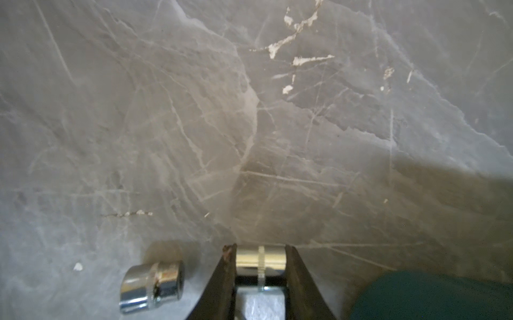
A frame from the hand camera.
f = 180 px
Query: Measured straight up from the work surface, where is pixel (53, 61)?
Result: About 0.0 cm.
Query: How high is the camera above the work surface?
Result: About 11.3 cm.
